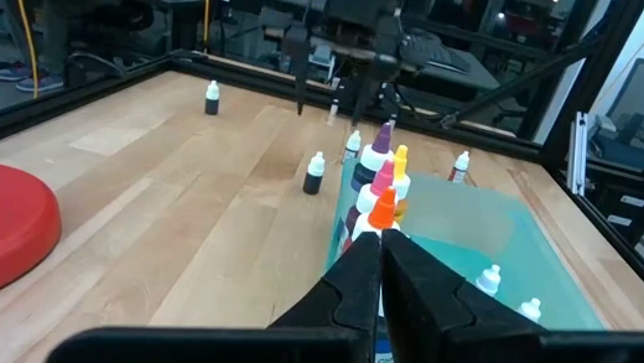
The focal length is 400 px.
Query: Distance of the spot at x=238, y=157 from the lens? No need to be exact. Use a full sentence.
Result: The camera is separated from the spot at x=238, y=157 by 0.51 metres.
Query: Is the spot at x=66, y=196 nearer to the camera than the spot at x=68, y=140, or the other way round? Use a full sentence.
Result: Of the spot at x=66, y=196 and the spot at x=68, y=140, the one nearer the lens is the spot at x=66, y=196.
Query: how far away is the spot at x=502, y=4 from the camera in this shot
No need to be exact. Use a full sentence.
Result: The spot at x=502, y=4 has a depth from the camera of 2.79 metres.
